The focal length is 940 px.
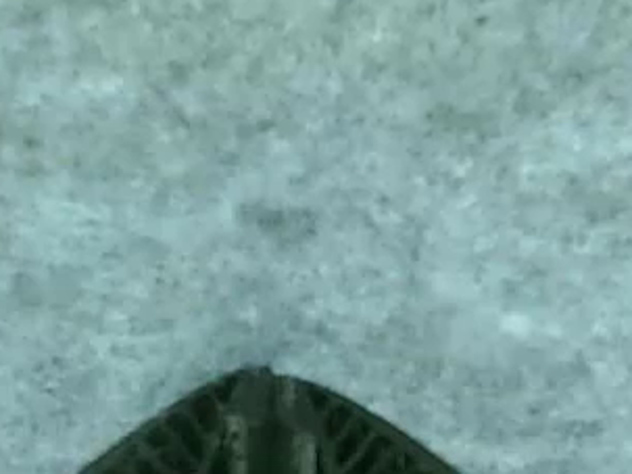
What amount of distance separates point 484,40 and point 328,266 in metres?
0.033

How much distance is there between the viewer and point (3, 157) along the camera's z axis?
118mm

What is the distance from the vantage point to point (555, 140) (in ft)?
0.371

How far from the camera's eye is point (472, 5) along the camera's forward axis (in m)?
0.112

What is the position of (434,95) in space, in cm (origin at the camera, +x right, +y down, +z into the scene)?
(1.4, -1.7, 11.3)

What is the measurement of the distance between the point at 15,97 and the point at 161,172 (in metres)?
0.020

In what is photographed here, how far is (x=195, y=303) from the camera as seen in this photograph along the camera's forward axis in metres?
0.118

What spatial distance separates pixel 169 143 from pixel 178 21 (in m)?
0.015

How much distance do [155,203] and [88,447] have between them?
3.2 centimetres

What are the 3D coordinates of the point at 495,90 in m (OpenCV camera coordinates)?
(0.022, -0.018, 0.113)

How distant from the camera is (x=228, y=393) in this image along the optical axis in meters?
0.115

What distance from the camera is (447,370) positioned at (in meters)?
0.116

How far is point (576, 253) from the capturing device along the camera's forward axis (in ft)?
0.375

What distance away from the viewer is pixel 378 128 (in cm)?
11.4

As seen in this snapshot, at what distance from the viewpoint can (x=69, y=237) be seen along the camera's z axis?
118mm

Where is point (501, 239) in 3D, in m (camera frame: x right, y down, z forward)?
(0.023, 0.000, 0.115)

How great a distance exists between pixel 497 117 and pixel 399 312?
2.7 cm
